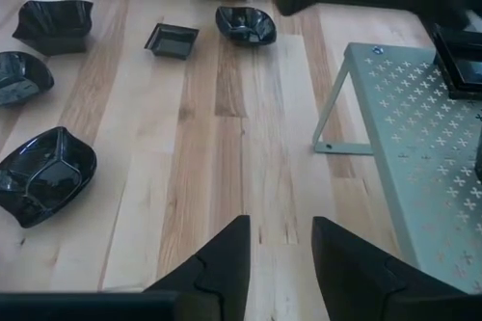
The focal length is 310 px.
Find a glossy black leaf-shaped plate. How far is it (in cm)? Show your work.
Location: (42, 174)
Opposite edges: (7, 210), (78, 139)
Apparent size = sqrt((78 - 7)**2 + (210 - 139)**2) = 100 px
True size ~ 9.1 cm
Depth = focal length * true size / apparent size = 310 * 9.1 / 100 = 28.2 cm
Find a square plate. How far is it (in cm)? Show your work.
Location: (171, 40)
Opposite edges: (149, 37), (192, 44)
Apparent size = sqrt((192 - 149)**2 + (44 - 37)**2) = 44 px
True size ~ 6.0 cm
Depth = focal length * true size / apparent size = 310 * 6.0 / 44 = 42.3 cm
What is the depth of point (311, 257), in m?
0.30
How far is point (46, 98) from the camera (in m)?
0.37
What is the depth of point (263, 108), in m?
0.40
